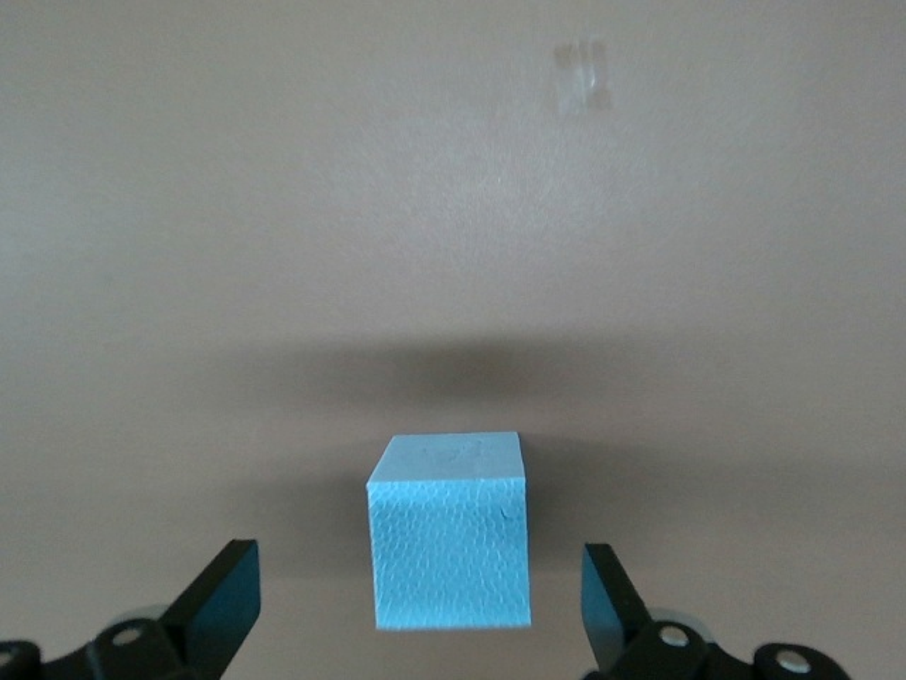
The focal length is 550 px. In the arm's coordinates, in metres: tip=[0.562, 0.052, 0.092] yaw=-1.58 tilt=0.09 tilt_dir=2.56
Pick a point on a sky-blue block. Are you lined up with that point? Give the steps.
Sky-blue block: at (445, 492)
Spot straight below the gripper: (434, 497)
Gap right in the picture ≈ 0.004 m
Gap up in the picture ≈ 0.002 m
Picture right, in the arm's axes = (cos(yaw), sin(yaw)) = (cos(-1.58), sin(-1.58)) = (-0.009, -1.000)
Picture up, in the arm's axes = (-sin(yaw), cos(yaw)) = (1.000, -0.009)
Move = gap right × picture right + gap up × picture up = 0.004 × (-0.009, -1.000) + 0.002 × (1.000, -0.009) = (0.002, -0.004) m
Target = tip + move = (0.562, 0.052) + (0.002, -0.004) = (0.564, 0.048) m
Distance to move = √(0.002² + (-0.004)²) = 0.004 m
Lined up (within 0.02 m)? 0.004 < 0.02, so yes
